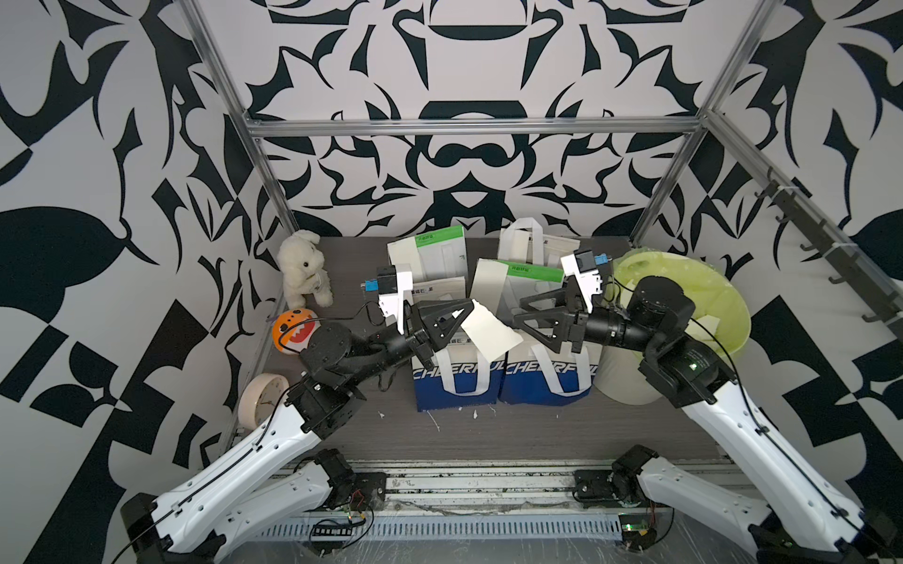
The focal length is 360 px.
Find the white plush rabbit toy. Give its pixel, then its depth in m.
(302, 261), 0.928 m
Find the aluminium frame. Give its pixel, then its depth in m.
(249, 127), 0.944 m
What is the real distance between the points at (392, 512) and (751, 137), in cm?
114.4
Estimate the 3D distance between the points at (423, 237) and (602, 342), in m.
0.515
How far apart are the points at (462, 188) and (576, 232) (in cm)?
45.6
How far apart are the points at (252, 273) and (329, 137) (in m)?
0.440
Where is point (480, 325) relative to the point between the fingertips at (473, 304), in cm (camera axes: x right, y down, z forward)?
1.2, 3.2, 0.9
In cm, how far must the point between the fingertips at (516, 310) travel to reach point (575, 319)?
9.4
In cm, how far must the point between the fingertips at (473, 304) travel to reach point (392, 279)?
12.9
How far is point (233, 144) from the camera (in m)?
0.955
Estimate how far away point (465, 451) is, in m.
0.807
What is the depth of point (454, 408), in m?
0.856
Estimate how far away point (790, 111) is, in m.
0.721
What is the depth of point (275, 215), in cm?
115.6
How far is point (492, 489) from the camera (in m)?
0.765
